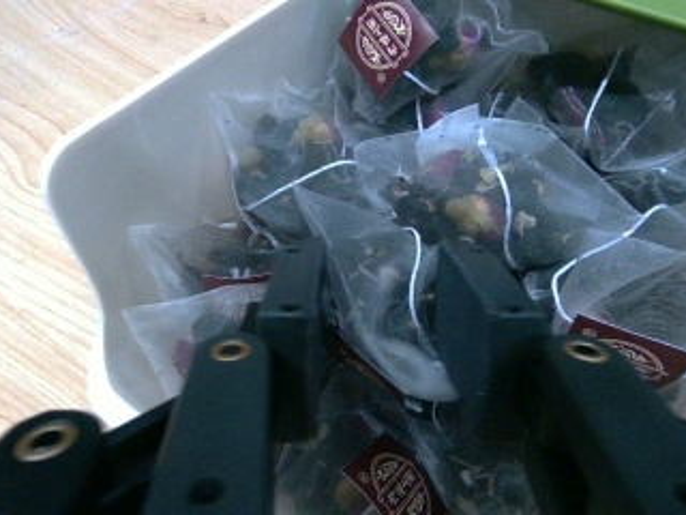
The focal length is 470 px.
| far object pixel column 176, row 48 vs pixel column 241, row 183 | Pixel column 176, row 48 |
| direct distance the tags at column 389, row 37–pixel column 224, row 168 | 0.05 m |
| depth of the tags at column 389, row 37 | 0.11 m |
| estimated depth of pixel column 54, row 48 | 0.31 m |
